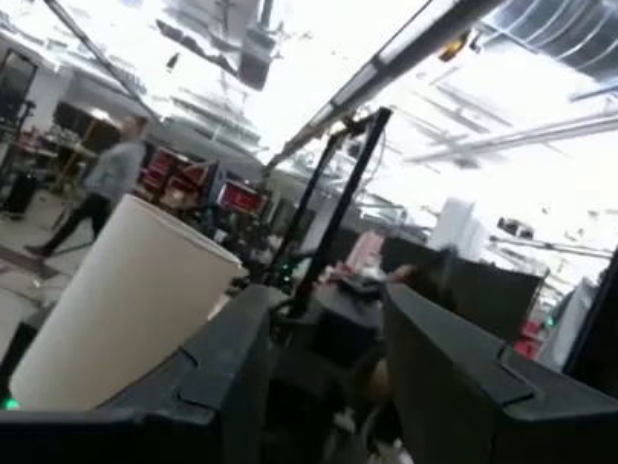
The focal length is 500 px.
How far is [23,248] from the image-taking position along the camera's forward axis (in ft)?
14.86

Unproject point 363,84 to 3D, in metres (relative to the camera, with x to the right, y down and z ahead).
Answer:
(0.342, -0.933, 3.151)

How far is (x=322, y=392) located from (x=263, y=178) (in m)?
5.12

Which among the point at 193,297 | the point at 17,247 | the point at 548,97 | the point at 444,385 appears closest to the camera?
the point at 444,385

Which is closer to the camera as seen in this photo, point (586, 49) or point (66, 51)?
point (586, 49)

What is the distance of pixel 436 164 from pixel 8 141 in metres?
4.62

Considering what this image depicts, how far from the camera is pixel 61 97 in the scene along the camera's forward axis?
5.32 m

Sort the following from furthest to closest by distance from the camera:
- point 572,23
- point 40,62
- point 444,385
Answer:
point 40,62 → point 572,23 → point 444,385

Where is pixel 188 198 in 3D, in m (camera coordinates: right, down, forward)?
(-1.281, -0.359, 5.218)

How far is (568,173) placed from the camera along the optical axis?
4509mm

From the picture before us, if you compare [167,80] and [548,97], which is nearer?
[548,97]

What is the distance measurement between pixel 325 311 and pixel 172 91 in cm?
547.3

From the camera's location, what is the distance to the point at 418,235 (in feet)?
17.46

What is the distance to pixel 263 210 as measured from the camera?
519.3 centimetres

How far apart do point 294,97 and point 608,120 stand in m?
3.00

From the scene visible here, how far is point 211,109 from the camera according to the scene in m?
5.39

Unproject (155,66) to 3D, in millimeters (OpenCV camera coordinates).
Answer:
(-1704, -1831, 5369)

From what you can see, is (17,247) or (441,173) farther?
(441,173)

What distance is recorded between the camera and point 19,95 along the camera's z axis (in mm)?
5166

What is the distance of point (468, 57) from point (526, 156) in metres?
1.38

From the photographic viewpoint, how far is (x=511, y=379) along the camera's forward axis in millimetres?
66

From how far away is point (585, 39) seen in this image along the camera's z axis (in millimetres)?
2365

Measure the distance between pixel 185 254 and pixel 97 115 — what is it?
217.81 inches
